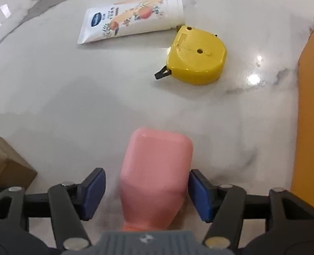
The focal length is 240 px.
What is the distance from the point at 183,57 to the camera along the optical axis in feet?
0.653

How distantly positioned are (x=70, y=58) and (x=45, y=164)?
0.112 metres

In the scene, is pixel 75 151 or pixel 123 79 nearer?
pixel 75 151

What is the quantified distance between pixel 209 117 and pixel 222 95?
0.025 m

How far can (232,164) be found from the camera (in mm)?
182

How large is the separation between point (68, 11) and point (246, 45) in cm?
21.5

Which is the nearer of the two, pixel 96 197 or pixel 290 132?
pixel 96 197

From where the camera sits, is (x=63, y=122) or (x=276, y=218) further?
(x=63, y=122)

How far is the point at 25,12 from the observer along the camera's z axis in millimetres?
273

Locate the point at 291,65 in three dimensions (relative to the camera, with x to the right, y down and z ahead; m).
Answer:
(0.139, -0.062, 0.215)

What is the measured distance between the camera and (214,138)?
19.1cm

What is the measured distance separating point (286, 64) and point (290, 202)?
18.5cm

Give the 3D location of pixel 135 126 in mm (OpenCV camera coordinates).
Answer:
(-18, -1, 198)

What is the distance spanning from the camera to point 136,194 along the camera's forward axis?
12.0cm

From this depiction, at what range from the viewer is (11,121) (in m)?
0.207

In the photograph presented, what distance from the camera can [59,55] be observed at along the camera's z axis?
0.234 meters

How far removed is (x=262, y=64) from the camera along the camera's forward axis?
0.217 meters
